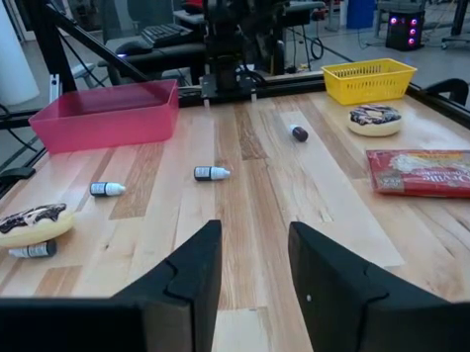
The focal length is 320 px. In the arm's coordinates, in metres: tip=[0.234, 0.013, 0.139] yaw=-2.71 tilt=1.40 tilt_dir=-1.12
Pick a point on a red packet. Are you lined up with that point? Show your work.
Red packet: pixel (448, 170)
Where the gripper would land if lowered straight down: below the image
Offset right in the image: about 0.245 m
Offset up in the image: about 0.256 m
Image right, in the arm's axes = (cos(yaw), sin(yaw)) = (cos(-2.71), sin(-2.71)) = (-0.908, -0.418)
Image up, in the arm's axes = (-sin(yaw), cos(yaw)) = (0.418, -0.908)
Move = offset right * image right + offset up * image up = 0.245 * (-0.908, -0.418) + 0.256 * (0.418, -0.908) = (-0.115, -0.335) m
Goal = tip + move = (0.234, 0.013) + (-0.115, -0.335) = (0.119, -0.322) m
Distance to move = sqrt((-0.115)^2 + (-0.335)^2) = 0.354 m
Lined up (within 0.02 m)? 0.354 >= 0.02, so no
